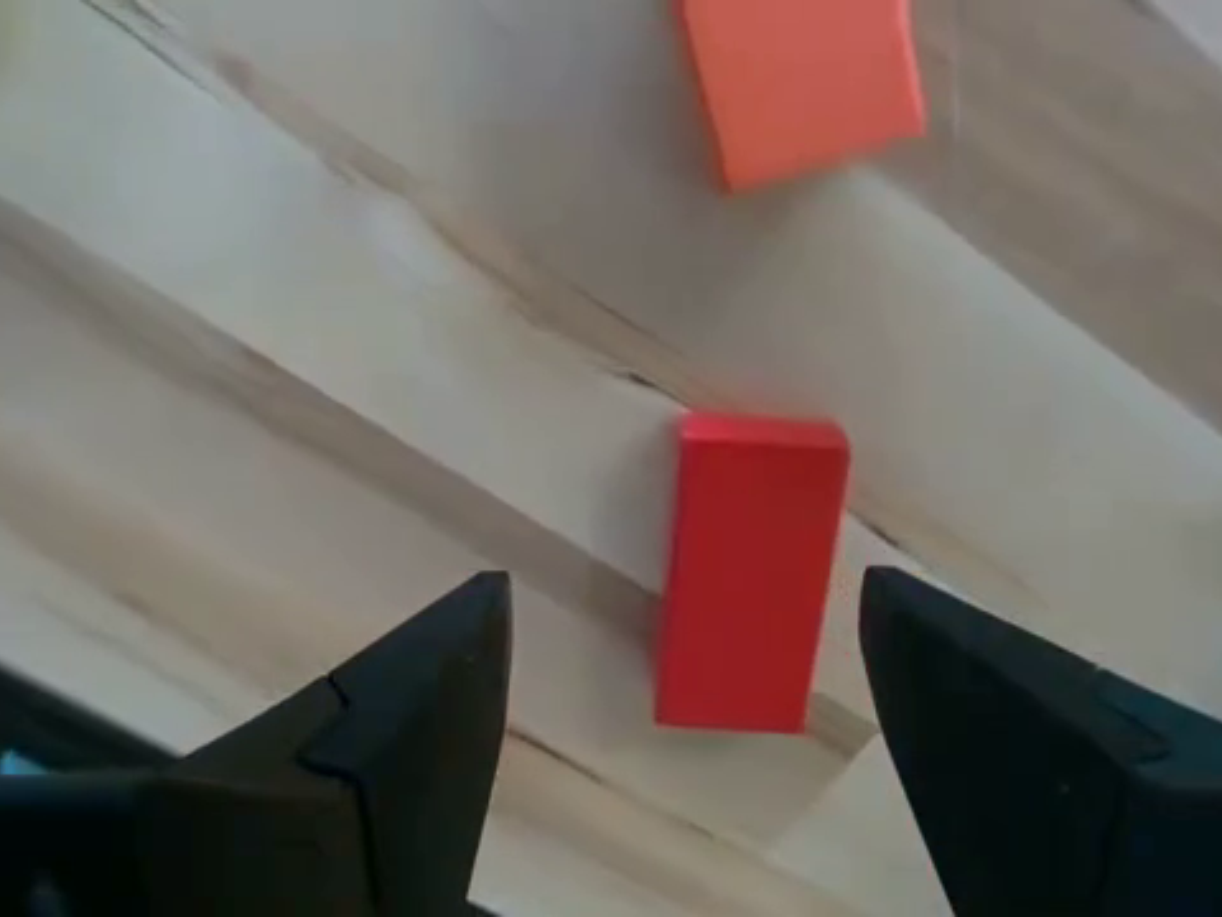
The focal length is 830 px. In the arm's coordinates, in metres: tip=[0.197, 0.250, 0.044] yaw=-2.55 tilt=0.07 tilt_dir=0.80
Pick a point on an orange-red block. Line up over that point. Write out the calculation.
Orange-red block: at (762, 462)
Going straight down, the gripper lands at: (693, 482)
Gap right in the picture ≈ 0.011 m
Gap up in the picture ≈ 0.004 m
Picture right, in the arm's axes = (cos(yaw), sin(yaw)) = (cos(-2.55), sin(-2.55)) = (-0.830, -0.558)
Picture up, in the arm's axes = (-sin(yaw), cos(yaw)) = (0.558, -0.830)
Move = gap right * picture right + gap up * picture up = 0.011 * (-0.830, -0.558) + 0.004 * (0.558, -0.830) = (-0.007, -0.009) m
Goal = tip + move = (0.197, 0.250) + (-0.007, -0.009) = (0.190, 0.241) m
Length of the move = sqrt((-0.007)^2 + (-0.009)^2) = 0.011 m
Lined up to begin with (within 0.02 m)? 0.011 < 0.02, so yes
